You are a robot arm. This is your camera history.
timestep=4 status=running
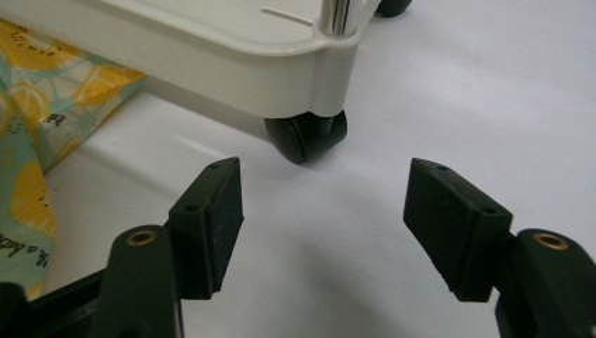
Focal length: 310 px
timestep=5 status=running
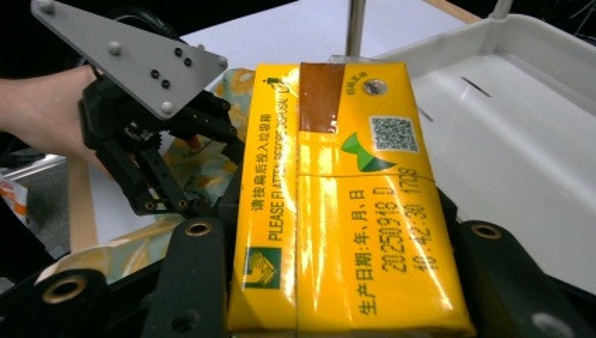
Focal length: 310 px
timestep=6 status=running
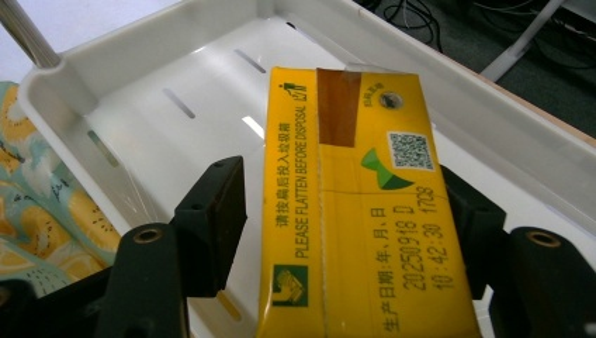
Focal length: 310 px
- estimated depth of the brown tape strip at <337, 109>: 7.2 cm.
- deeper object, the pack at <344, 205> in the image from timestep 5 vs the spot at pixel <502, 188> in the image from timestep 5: The spot at pixel <502, 188> in the image from timestep 5.
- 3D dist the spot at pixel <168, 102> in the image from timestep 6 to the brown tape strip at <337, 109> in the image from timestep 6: 17.1 cm.
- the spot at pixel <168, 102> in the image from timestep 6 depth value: 20.8 cm.
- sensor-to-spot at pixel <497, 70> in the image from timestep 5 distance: 29.3 cm.
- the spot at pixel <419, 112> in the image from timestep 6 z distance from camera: 7.3 cm.
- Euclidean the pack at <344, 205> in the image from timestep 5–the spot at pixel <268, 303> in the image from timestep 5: 2.7 cm.
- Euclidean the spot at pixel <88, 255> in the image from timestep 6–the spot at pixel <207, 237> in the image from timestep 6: 13.9 cm.
